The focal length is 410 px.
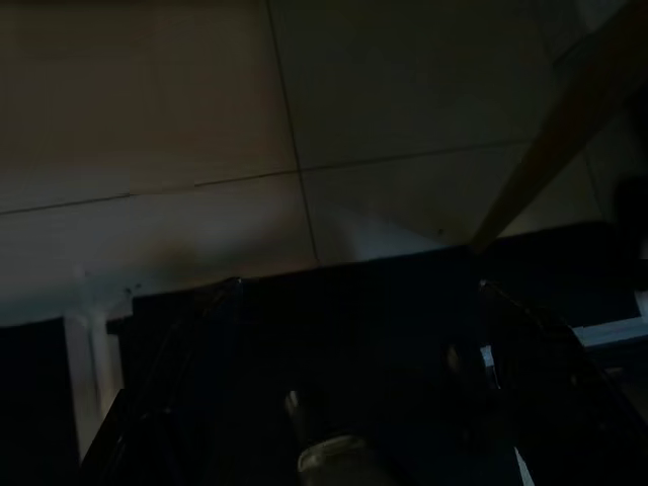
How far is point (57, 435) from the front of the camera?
58.8 centimetres

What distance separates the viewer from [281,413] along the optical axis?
62.5 centimetres

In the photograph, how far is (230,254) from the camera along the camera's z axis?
70.1cm

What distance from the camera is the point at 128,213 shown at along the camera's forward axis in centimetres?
69.0

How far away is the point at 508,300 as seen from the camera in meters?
0.096

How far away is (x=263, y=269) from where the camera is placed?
2.307ft

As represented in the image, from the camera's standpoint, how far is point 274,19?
2.771ft

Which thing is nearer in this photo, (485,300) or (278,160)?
(485,300)

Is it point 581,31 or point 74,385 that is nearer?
point 74,385

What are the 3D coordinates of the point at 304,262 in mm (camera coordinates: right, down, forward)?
(-40, 36, 718)

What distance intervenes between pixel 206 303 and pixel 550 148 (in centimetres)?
47.4

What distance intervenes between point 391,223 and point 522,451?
68.2 centimetres

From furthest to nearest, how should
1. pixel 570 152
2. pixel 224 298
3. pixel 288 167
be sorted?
pixel 288 167, pixel 570 152, pixel 224 298

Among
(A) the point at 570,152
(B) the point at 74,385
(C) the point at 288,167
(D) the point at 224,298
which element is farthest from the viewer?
(C) the point at 288,167

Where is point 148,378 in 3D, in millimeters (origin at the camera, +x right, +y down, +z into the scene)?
(-32, 24, 72)

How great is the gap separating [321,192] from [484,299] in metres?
0.659

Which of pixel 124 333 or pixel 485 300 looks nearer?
pixel 485 300

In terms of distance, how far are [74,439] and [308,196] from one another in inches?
20.47

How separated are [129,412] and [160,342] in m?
0.015

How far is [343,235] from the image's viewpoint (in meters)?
0.741

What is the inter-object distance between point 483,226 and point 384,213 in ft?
0.574

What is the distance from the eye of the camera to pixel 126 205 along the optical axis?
0.693 meters

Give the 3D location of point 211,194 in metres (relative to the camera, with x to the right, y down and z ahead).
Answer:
(-0.205, -0.083, 0.726)
